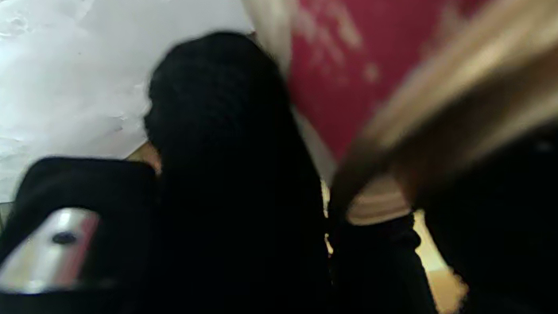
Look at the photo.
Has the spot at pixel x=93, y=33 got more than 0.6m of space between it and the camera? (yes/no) No
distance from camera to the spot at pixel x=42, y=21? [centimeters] ~25.9cm
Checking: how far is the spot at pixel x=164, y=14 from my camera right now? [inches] ~11.2in
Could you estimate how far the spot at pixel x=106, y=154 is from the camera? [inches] ~18.8in
